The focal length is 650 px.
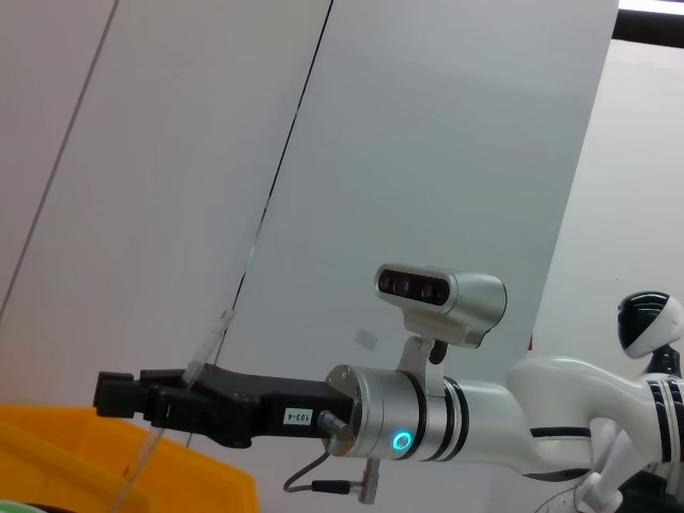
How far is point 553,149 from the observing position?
896 millimetres

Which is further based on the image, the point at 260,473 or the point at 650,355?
the point at 650,355

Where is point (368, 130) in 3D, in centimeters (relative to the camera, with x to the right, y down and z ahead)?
(4.8, -18.6, 94.2)

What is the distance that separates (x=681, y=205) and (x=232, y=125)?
79.10 inches

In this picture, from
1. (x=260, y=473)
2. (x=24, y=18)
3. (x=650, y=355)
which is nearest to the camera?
(x=24, y=18)

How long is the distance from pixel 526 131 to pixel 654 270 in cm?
163.9

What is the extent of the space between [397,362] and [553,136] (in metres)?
0.38

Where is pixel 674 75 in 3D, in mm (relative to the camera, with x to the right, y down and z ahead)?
(1262, -684, 2440)

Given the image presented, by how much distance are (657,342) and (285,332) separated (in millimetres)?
1487

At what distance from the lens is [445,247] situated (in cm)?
88.9

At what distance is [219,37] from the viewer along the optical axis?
737 millimetres

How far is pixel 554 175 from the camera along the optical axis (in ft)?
2.91

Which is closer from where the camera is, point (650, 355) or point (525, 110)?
point (525, 110)

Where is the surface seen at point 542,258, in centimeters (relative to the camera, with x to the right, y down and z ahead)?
(27.4, -0.2, 86.5)

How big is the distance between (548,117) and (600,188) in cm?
161.1

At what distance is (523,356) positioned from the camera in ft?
2.75

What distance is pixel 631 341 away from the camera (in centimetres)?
200.9

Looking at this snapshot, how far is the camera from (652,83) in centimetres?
244.9

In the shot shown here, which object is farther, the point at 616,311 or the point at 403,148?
the point at 616,311

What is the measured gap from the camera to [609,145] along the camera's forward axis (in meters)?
2.41

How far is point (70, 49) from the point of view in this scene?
1.744 feet

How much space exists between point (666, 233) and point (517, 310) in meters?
1.72

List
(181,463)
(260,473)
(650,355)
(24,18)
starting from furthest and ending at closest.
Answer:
(650,355) → (260,473) → (181,463) → (24,18)
